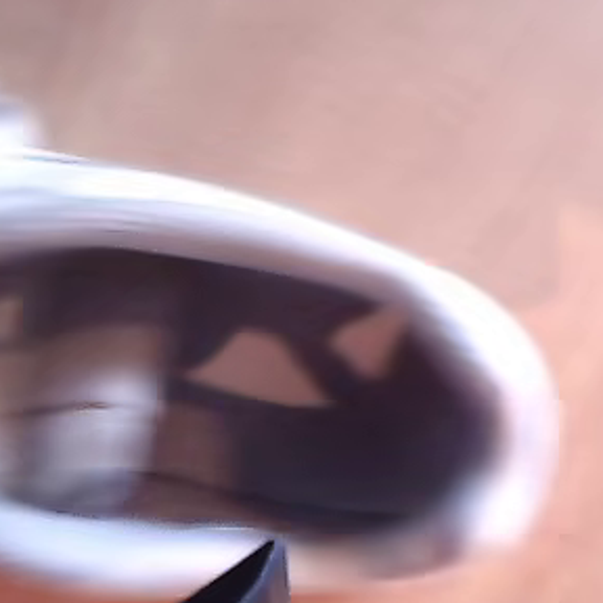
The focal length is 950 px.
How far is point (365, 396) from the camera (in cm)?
26.4
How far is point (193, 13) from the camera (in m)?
0.263
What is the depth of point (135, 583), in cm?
17.4
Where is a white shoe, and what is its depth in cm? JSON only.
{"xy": [116, 375], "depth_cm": 20.2}
